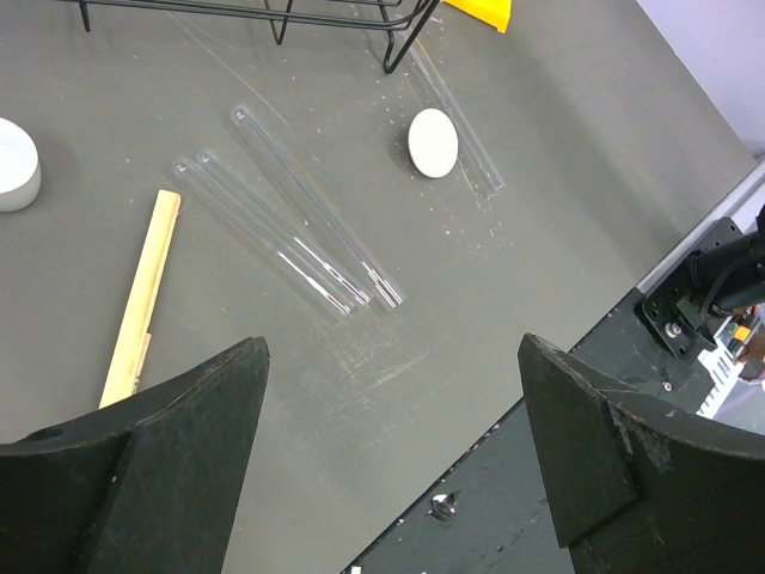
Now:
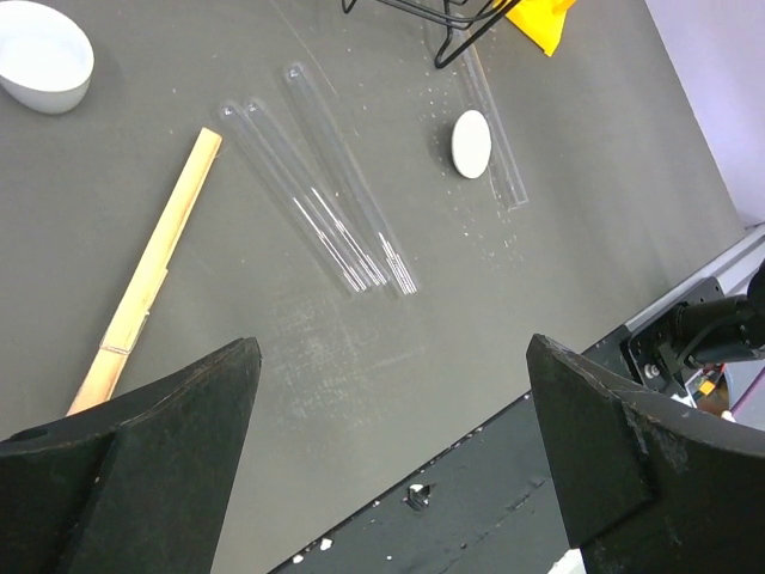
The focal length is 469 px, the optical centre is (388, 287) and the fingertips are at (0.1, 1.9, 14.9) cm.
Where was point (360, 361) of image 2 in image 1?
[359, 383]
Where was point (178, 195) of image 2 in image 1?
[147, 260]
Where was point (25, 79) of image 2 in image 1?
out of view
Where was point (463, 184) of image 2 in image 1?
[434, 184]
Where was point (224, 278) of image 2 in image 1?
[207, 329]
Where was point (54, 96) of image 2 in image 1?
[13, 193]
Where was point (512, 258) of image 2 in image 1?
[500, 246]
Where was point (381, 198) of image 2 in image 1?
[351, 217]
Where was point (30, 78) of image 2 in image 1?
out of view
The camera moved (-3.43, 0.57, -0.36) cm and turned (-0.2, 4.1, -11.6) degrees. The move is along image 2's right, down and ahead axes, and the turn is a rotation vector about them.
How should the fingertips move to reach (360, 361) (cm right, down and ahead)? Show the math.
Same point in image 1: (359, 383)
Lens distortion: small
Corrected for the turn = (359, 383) rotated by (0.2, -4.1, 11.6) degrees = (307, 371)
Shift in x = 307 − 360 = -53 px
Pixels from centre = 307 − 388 = -81 px
Depth = (focal length × move right − pixels from centre × move ahead) ÷ shift = (469 × (-3.43) − (-81) × (-0.36)) ÷ (-53) = (-1608.67 − 29.16) ÷ (-53) = -1637.83 ÷ (-53) = 30.9 cm
Right of the camera = (x − centre x) × depth ÷ focal length = (360 − 388) × 30.9 ÷ 469 = -1.8 cm
Down from the camera = (y − centre y) × depth ÷ focal length = (361 − 287) × 30.9 ÷ 469 = 4.9 cm
Offset = (right, down, depth) − fingertips = (-1.8, 4.9, 30.9) − (0.1, 1.9, 14.9) = (-1.9, 3.0, 16.0) cm
Between the fingers? no
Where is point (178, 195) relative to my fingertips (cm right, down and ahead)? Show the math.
Same point in image 1: (147, 260)
Lens distortion: small
Corrected for the turn = (147, 260) rotated by (0.2, -4.1, 11.6) degrees = (114, 204)
Shift in x = 114 − 178 = -64 px
Pixels from centre = 114 − 388 = -274 px
Depth = (focal length × move right − pixels from centre × move ahead) ÷ shift = (469 × (-3.43) − (-274) × (-0.36)) ÷ (-64) = (-1608.67 − 98.64) ÷ (-64) = -1707.31 ÷ (-64) = 26.7 cm
Right of the camera ≈ -12.1 cm
Down from the camera ≈ -5.3 cm
Offset = (right, down, depth) − fingertips = (-12.1, -5.3, 26.7) − (0.1, 1.9, 14.9) = (-12.2, -7.2, 11.8) cm
Between the fingers? no
